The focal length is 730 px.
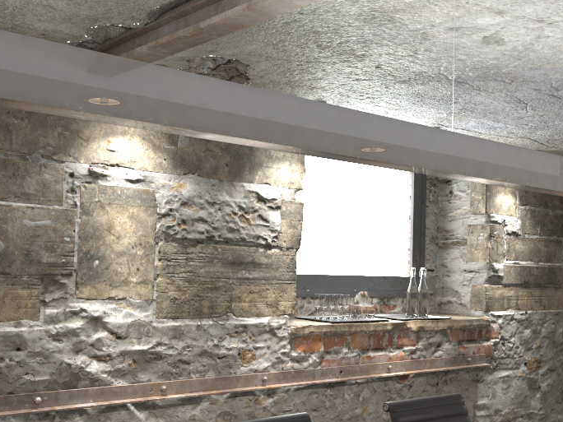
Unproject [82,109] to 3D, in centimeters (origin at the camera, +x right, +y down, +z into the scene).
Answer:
(-35, -18, 127)

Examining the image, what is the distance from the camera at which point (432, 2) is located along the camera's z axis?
7.12 ft

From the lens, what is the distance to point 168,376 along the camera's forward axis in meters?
3.14

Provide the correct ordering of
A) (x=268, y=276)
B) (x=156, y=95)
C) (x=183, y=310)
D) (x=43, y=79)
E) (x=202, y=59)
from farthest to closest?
(x=268, y=276)
(x=183, y=310)
(x=202, y=59)
(x=156, y=95)
(x=43, y=79)

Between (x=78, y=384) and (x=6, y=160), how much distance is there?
3.02 feet

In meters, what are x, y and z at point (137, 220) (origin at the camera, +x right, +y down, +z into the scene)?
(-0.61, 0.04, 3.06)

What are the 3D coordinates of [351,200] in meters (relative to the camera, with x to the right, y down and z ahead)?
(0.42, -0.07, 4.50)

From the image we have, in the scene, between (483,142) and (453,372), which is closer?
(483,142)

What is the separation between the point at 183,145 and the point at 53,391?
118 cm

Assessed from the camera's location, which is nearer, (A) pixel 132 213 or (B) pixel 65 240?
(B) pixel 65 240

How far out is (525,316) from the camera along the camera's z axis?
499cm

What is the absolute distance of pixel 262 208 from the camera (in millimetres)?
3509

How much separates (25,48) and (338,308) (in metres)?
2.98

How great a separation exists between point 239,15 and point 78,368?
158 cm

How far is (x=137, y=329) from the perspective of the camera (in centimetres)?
304

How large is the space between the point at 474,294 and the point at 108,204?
2.72 metres

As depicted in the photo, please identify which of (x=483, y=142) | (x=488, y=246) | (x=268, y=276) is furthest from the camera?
(x=488, y=246)

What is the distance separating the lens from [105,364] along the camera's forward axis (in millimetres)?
2934

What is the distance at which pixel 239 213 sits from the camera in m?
3.41

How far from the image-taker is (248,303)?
136 inches

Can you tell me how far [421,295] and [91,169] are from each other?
7.43ft

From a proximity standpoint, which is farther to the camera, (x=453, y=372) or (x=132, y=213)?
(x=453, y=372)

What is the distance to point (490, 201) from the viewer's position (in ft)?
15.7
